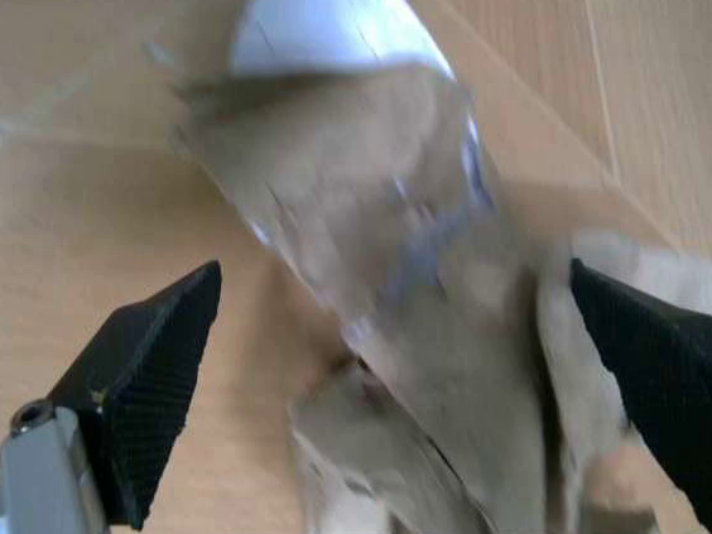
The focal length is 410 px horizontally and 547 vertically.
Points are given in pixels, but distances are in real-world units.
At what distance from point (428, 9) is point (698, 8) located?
6.00 inches

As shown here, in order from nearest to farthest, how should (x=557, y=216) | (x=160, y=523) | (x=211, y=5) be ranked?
1. (x=160, y=523)
2. (x=557, y=216)
3. (x=211, y=5)

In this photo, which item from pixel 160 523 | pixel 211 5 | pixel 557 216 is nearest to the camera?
pixel 160 523

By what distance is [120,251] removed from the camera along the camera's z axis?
0.587 ft

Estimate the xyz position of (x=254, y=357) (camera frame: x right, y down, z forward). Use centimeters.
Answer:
(-4.2, 2.8, 16.6)

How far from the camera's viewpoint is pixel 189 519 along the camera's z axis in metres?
0.149

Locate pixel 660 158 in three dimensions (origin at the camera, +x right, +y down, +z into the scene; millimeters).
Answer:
(149, -40, 197)

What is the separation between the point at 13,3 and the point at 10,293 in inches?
5.36

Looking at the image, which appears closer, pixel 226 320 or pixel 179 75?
pixel 226 320

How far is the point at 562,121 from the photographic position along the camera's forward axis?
0.661 feet

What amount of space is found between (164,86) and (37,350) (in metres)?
0.110

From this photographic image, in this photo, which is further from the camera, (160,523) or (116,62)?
(116,62)

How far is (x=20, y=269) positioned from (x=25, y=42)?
0.104m

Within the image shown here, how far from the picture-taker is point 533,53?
0.704ft

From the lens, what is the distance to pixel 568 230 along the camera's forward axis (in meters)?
0.182

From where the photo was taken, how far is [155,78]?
0.208m

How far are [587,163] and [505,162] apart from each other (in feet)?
0.133

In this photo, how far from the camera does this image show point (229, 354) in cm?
16.6

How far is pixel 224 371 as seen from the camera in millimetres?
164

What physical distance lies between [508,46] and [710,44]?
0.363 ft

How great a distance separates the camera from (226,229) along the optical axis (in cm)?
18.4

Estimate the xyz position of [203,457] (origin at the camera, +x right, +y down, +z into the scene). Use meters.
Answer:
(-0.059, 0.055, 0.155)

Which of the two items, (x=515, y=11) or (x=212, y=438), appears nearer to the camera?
(x=212, y=438)
